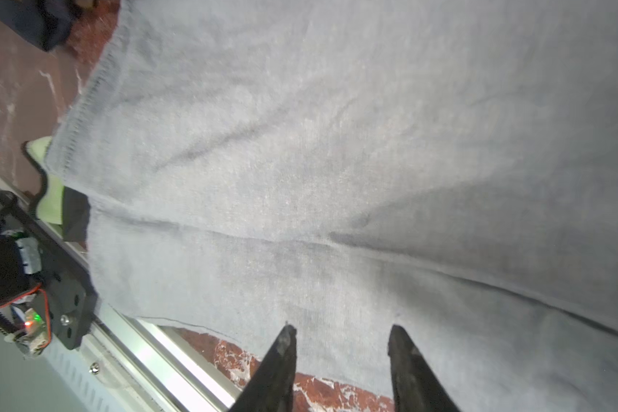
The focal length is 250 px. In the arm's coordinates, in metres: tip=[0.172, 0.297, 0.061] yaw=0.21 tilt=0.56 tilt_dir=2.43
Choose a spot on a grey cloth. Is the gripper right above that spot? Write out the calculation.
Grey cloth: at (377, 128)
Where the gripper would land: (369, 285)
Gap right in the picture: about 0.006 m
Gap up in the picture: about 0.085 m
Picture right, in the arm's axes = (cos(yaw), sin(yaw)) = (cos(0.21), sin(0.21)) = (0.978, 0.208)
Picture up, in the arm's axes = (-sin(yaw), cos(yaw)) = (-0.208, 0.978)
Move = gap right * picture right + gap up * picture up = 0.006 * (0.978, 0.208) + 0.085 * (-0.208, 0.978) = (-0.012, 0.084) m
Target = tip + move = (0.172, 0.297) + (-0.012, 0.084) = (0.160, 0.381) m
Length of the move = sqrt((-0.012)^2 + 0.084^2) = 0.085 m
Lined up (within 0.02 m)? 0.085 >= 0.02, so no
